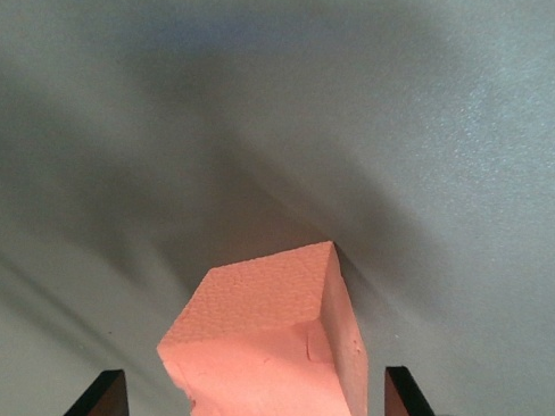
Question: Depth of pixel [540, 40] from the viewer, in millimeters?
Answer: Pixel [540, 40] sits about 154 mm away.

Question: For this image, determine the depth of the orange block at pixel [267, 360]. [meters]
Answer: Approximately 0.142 m.

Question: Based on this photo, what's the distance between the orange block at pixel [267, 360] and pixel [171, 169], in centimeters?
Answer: Roughly 9.6 cm in a straight line.

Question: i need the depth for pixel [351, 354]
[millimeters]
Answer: Estimated at 171 mm.

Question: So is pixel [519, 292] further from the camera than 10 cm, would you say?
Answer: Yes

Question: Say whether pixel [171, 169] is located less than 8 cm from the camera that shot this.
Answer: No

